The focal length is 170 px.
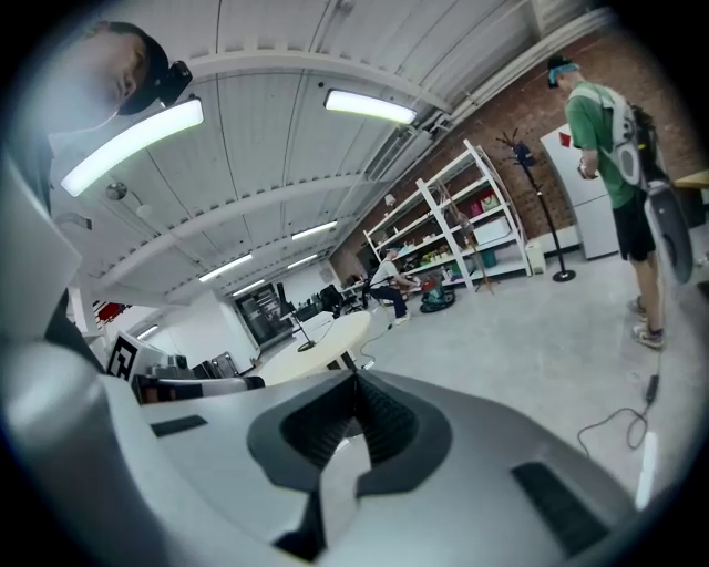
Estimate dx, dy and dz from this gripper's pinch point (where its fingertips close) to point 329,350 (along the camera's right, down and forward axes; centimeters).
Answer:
(-15.0, 30.5, 79.3)

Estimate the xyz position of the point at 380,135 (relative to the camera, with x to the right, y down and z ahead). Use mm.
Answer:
(361, -2360, 2044)

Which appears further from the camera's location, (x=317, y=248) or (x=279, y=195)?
(x=317, y=248)

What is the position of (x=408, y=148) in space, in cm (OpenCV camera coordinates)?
(84.2, -229.2, 222.2)

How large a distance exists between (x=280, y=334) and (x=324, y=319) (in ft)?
13.333

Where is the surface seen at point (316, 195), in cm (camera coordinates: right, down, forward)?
(-82.1, -184.1, 303.2)

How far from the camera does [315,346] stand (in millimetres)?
1136

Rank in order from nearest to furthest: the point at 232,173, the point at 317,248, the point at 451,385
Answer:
1. the point at 451,385
2. the point at 232,173
3. the point at 317,248

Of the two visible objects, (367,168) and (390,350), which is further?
(367,168)

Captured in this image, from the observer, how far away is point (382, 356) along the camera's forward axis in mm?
2008

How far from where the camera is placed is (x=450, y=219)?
2.625 meters

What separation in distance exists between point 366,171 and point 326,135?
1416 mm

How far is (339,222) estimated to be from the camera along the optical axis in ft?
16.211

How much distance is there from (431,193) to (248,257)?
3815mm

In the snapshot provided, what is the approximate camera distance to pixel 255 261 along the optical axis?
4.470 m

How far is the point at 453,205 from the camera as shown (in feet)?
6.175

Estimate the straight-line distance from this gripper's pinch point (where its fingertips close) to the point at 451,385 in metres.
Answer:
1.382

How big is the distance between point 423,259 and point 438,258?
0.367 meters

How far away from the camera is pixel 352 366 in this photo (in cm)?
147.5

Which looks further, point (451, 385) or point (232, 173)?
point (232, 173)

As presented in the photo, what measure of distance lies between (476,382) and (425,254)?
303.2cm

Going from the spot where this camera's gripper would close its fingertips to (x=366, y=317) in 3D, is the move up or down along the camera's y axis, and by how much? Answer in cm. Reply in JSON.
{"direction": "down", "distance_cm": 16.7}

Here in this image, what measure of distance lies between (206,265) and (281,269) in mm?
2708

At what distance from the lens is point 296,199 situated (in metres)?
2.826

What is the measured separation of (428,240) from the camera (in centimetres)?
279.6

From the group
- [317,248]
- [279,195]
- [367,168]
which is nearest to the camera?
[279,195]

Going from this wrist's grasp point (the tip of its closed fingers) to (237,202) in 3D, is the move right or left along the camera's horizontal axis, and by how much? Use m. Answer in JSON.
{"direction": "left", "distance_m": 1.730}
